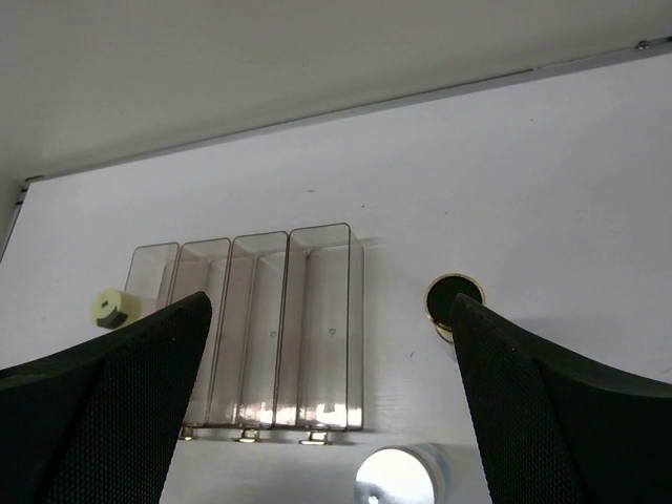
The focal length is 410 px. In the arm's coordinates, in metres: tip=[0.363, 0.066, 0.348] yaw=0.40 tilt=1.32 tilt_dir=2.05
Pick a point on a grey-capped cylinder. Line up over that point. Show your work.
Grey-capped cylinder: at (399, 475)
Going straight down, the gripper lands at: (443, 394)
Offset right in the picture ≈ -0.019 m
Offset up in the picture ≈ -0.067 m
Picture right, in the arm's axes = (cos(yaw), sin(yaw)) = (cos(0.40), sin(0.40)) = (0.921, 0.389)
Picture up, in the arm's axes = (-sin(yaw), cos(yaw)) = (-0.389, 0.921)
Move = offset right * picture right + offset up * picture up = -0.019 * (0.921, 0.389) + (-0.067) * (-0.389, 0.921) = (0.009, -0.069) m
Goal = tip + move = (0.363, 0.066) + (0.009, -0.069) = (0.372, -0.003) m
Length of the move = sqrt(0.009^2 + (-0.069)^2) = 0.070 m
Lined up already (within 0.02 m)? 0.070 >= 0.02, so no
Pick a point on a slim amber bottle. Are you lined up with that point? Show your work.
Slim amber bottle: at (442, 295)
Going straight down, the gripper lands at: (443, 394)
Offset right in the picture ≈ 0.025 m
Offset up in the picture ≈ 0.052 m
Picture right, in the arm's axes = (cos(yaw), sin(yaw)) = (cos(0.40), sin(0.40)) = (0.921, 0.389)
Picture up, in the arm's axes = (-sin(yaw), cos(yaw)) = (-0.389, 0.921)
Move = offset right * picture right + offset up * picture up = 0.025 * (0.921, 0.389) + 0.052 * (-0.389, 0.921) = (0.003, 0.058) m
Goal = tip + move = (0.363, 0.066) + (0.003, 0.058) = (0.366, 0.124) m
Length of the move = sqrt(0.003^2 + 0.058^2) = 0.058 m
Lined up (within 0.02 m)? 0.058 >= 0.02, so no
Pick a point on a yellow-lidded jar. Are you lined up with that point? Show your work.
Yellow-lidded jar: at (113, 308)
Going straight down, the gripper lands at: (443, 394)
Offset right in the picture ≈ -0.352 m
Offset up in the picture ≈ 0.094 m
Picture right, in the arm's axes = (cos(yaw), sin(yaw)) = (cos(0.40), sin(0.40)) = (0.921, 0.389)
Picture up, in the arm's axes = (-sin(yaw), cos(yaw)) = (-0.389, 0.921)
Move = offset right * picture right + offset up * picture up = -0.352 * (0.921, 0.389) + 0.094 * (-0.389, 0.921) = (-0.361, -0.050) m
Goal = tip + move = (0.363, 0.066) + (-0.361, -0.050) = (0.002, 0.016) m
Length of the move = sqrt((-0.361)^2 + (-0.050)^2) = 0.364 m
Lined up (within 0.02 m)? 0.364 >= 0.02, so no
